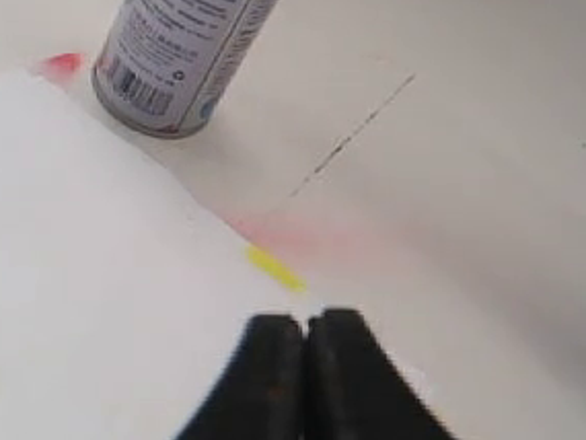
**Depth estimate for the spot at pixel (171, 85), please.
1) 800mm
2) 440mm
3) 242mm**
2

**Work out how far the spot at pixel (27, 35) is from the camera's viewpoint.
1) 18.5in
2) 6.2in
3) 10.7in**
1

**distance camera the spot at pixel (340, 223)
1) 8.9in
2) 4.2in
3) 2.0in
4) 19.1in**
4

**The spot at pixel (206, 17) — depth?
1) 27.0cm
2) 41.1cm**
2

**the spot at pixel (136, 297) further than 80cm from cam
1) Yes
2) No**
2

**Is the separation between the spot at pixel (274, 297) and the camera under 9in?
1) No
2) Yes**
1

